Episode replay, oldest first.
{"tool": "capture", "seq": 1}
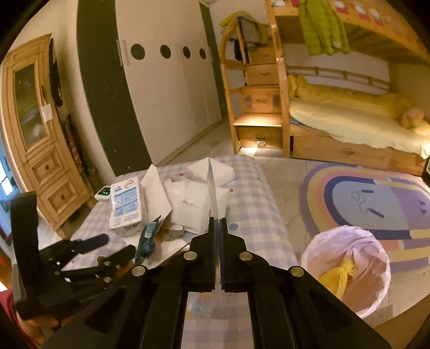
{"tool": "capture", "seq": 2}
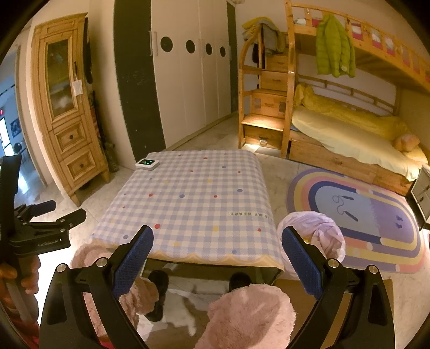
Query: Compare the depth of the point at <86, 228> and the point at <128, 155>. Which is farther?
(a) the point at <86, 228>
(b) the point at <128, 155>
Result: b
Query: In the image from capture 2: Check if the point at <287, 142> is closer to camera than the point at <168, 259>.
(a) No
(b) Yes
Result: a
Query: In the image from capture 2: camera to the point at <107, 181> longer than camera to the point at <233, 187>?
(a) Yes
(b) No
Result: a
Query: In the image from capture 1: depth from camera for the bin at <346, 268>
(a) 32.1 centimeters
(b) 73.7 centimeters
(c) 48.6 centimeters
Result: a
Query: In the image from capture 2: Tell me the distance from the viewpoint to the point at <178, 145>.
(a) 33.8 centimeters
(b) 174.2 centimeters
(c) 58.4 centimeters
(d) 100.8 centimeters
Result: b
